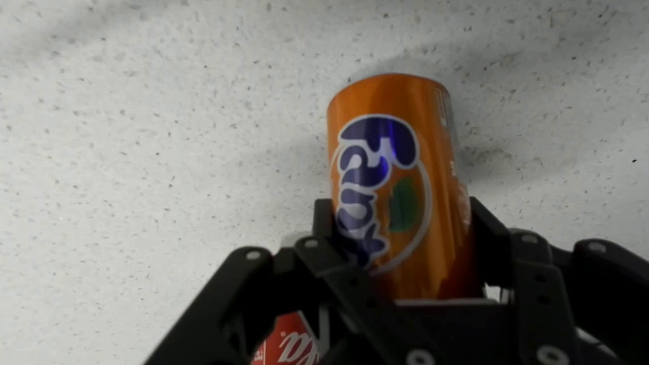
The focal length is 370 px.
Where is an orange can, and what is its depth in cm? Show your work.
Location: (399, 196)
Edge pixels: (332, 199), (460, 181)
Size in the image = √((460 - 332)² + (199 - 181)²) = 129 px
Real size ≈ 5.0 cm
Depth = focal length × real size / size in the image = 370 × 5.0 / 129 = 14.3 cm
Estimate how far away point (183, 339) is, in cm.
8.4
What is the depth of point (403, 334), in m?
0.076
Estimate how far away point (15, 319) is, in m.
0.285
